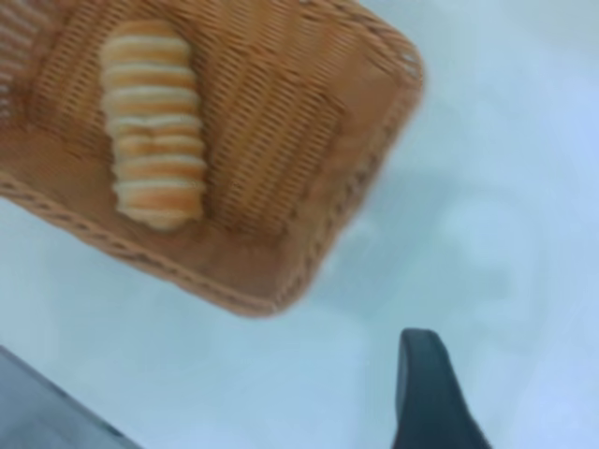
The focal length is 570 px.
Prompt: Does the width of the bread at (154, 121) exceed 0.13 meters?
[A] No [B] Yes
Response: A

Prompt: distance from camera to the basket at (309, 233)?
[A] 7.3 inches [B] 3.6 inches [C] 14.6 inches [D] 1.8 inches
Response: C

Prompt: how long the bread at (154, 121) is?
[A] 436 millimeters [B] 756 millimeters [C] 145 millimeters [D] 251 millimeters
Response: C

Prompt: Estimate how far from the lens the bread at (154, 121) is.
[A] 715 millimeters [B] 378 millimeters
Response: B

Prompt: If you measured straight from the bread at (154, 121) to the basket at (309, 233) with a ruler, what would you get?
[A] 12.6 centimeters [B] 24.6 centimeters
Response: A

